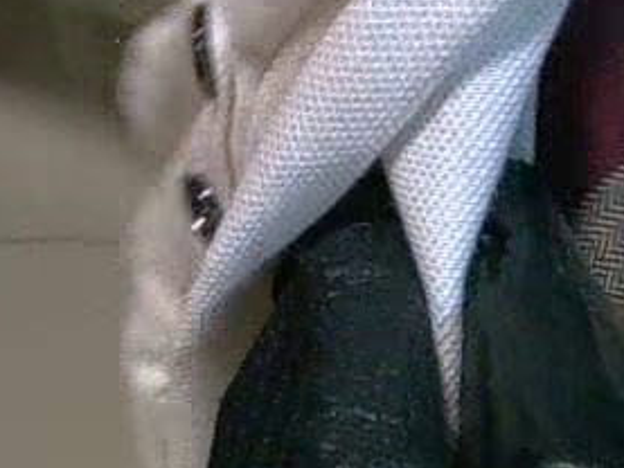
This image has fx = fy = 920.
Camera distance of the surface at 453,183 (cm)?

6.6cm

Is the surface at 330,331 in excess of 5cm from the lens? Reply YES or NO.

YES

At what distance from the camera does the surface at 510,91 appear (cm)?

6.7cm

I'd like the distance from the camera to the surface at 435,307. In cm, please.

6.6cm

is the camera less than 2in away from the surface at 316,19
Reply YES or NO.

NO

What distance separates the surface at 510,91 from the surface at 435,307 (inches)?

0.7in

